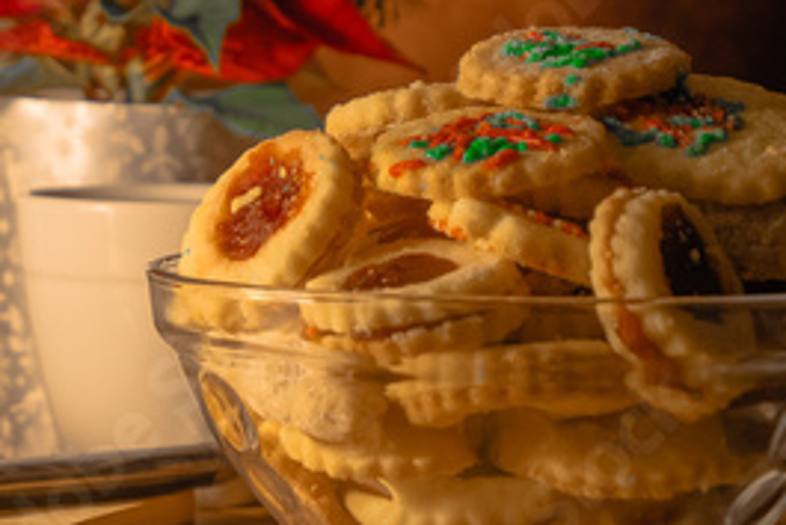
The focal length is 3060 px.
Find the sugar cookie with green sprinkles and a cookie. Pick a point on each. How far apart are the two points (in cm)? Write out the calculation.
Sugar cookie with green sprinkles: at (487, 152), depth ~ 71.6 cm
Cookie: at (618, 455), depth ~ 70.9 cm
Difference across the image ~ 7.6 cm
Depth difference = 71.6 - 70.9 = 0.7 cm
Straight-line distance = sqrt(difference across the image**2 + depth difference**2) = sqrt(7.6**2 + 0.7**2) = 7.6 cm
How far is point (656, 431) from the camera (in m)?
0.713
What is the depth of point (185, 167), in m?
0.936
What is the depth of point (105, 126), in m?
0.937
